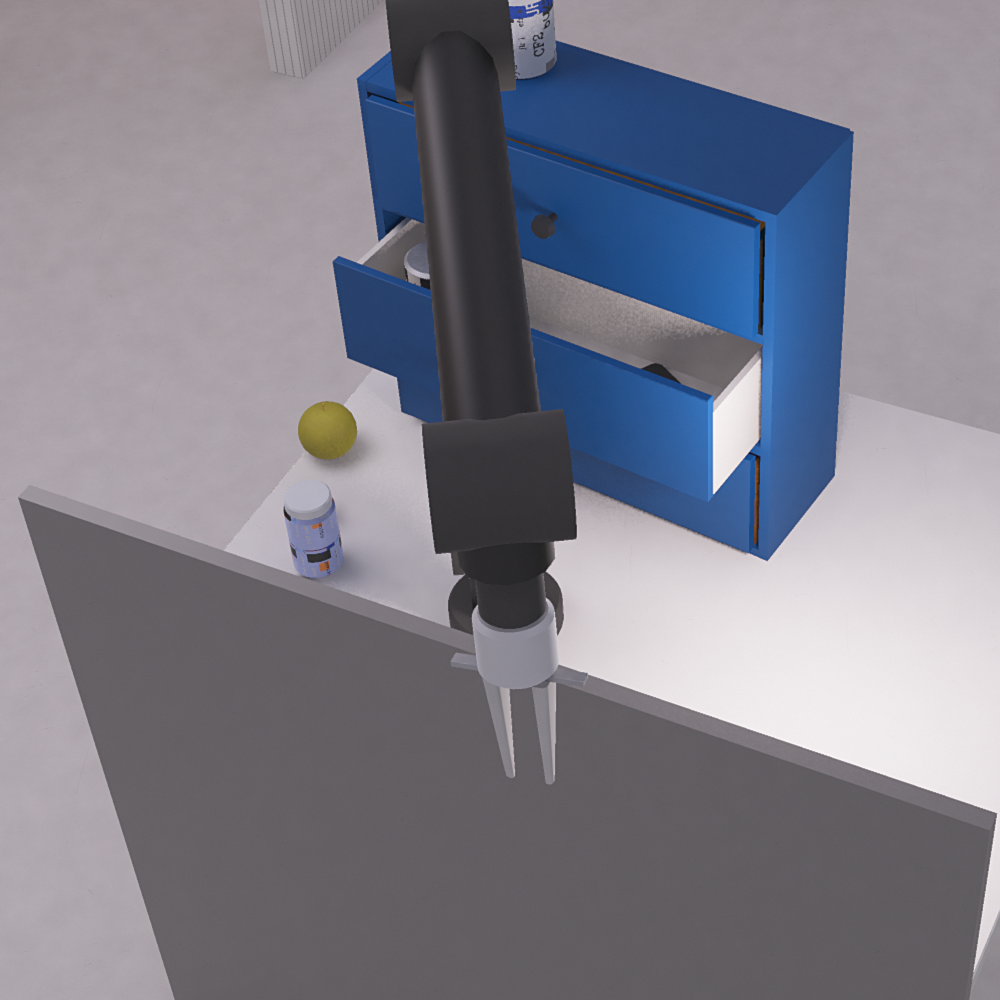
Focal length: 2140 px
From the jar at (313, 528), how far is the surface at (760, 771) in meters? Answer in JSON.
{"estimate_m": 0.75}
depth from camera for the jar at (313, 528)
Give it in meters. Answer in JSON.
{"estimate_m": 2.46}
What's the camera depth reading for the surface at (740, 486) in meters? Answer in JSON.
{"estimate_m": 2.42}
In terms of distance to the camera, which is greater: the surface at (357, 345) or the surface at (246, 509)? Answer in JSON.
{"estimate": "surface at (246, 509)"}
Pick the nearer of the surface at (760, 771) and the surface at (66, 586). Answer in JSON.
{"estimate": "surface at (760, 771)"}
